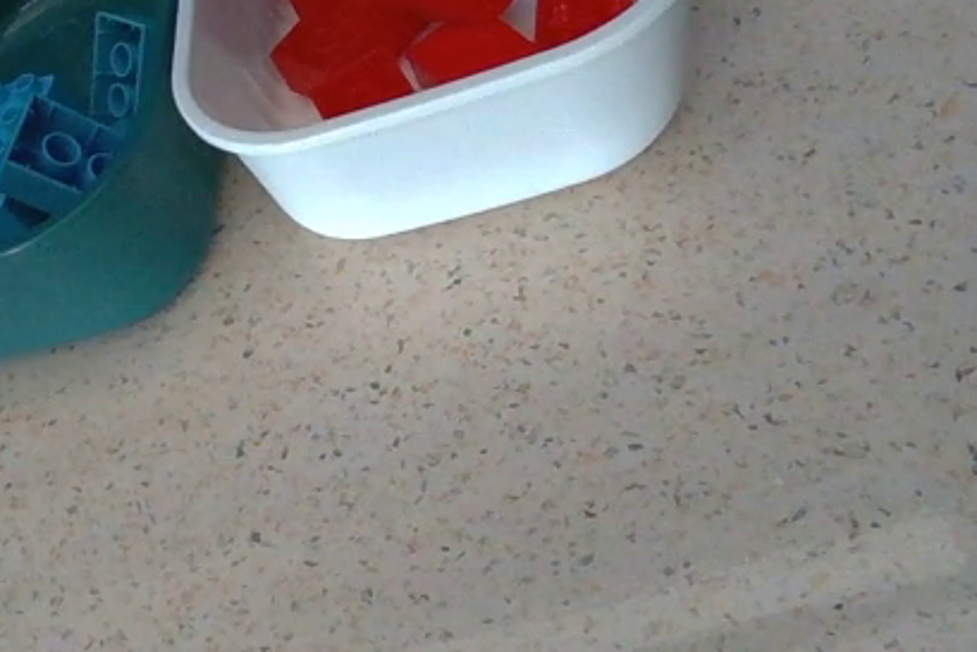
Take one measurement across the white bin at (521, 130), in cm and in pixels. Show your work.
True size ≈ 15.8 cm
Opposite edges: (177, 34), (686, 34)
Size in the image = 686 - 177 = 509 px
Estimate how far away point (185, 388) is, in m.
0.32
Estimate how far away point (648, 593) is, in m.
0.23
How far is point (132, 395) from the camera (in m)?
0.33
